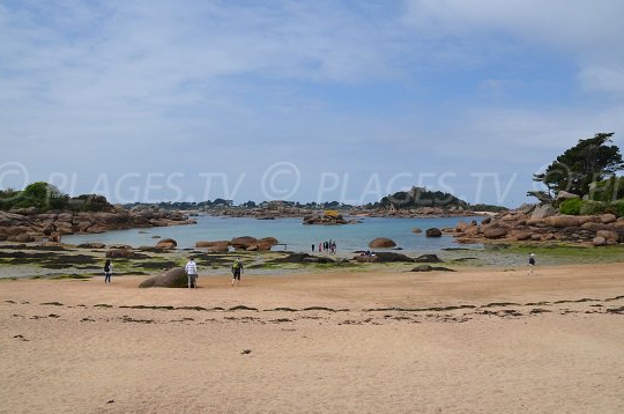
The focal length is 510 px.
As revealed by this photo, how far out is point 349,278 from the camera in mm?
31608

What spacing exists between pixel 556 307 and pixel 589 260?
24.2 meters

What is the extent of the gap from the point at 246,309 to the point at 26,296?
10673mm

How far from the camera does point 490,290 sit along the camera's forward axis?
25.2 m

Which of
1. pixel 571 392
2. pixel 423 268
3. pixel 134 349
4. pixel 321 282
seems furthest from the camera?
pixel 423 268

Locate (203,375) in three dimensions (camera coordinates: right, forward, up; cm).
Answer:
(-238, 1116, -372)

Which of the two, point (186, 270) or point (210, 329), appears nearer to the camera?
point (210, 329)

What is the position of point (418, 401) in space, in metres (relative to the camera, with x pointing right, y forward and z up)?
(2.02, 9.53, -3.68)

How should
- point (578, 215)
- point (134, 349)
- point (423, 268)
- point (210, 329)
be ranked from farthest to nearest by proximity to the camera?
point (578, 215) > point (423, 268) > point (210, 329) > point (134, 349)

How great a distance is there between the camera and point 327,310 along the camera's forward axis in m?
19.5

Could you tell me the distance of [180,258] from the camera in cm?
4445

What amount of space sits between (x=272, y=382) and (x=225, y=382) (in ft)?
3.20

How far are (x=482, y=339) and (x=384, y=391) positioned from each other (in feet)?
17.9

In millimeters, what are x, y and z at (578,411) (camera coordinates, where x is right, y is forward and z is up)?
(4744, 8972, -3636)

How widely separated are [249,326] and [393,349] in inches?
199

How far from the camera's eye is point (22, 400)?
9.50 m

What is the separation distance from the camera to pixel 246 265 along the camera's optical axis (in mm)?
40236

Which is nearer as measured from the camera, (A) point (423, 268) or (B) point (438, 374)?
(B) point (438, 374)

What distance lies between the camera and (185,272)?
87.7 ft

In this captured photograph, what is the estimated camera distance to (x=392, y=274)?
3316 cm

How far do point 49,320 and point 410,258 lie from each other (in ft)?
104

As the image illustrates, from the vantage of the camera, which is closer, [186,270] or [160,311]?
[160,311]

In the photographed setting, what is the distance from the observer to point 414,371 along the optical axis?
11398 millimetres
